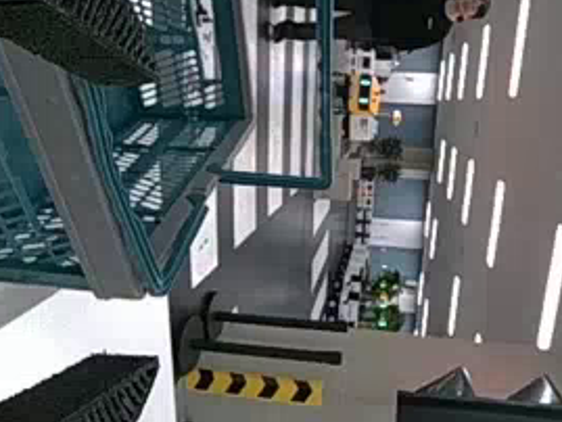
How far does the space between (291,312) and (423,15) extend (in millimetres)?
3698

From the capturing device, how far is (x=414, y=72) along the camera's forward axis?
39.351 feet

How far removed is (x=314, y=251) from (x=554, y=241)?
12.583 ft

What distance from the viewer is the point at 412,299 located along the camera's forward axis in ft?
40.96

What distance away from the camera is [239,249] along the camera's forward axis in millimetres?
3452

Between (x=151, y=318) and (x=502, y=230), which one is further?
(x=502, y=230)

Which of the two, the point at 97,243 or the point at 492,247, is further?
the point at 492,247

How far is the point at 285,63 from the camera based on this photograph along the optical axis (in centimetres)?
438.9

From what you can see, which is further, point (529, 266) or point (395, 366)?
point (529, 266)

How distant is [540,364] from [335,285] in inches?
284.08

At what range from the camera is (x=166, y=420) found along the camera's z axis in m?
0.72

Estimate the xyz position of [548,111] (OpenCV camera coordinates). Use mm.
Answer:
(2770, -1033, 4417)

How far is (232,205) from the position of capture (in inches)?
127.33

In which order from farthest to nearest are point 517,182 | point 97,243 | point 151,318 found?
point 517,182 > point 151,318 > point 97,243

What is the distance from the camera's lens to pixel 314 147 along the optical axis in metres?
5.96

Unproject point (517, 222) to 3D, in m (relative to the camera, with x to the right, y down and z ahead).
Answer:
(2.850, 0.138, 5.176)

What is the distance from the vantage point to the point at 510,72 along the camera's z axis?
610.5 centimetres

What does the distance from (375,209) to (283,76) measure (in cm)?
921.1

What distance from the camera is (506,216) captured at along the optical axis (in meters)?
5.67

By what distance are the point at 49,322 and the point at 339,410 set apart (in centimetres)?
234.0

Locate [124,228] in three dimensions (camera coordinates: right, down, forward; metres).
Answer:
(-0.095, 0.011, 0.291)

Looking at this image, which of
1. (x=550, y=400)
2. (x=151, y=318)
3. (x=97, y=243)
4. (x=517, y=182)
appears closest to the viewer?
(x=97, y=243)

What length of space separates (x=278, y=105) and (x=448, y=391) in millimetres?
3116
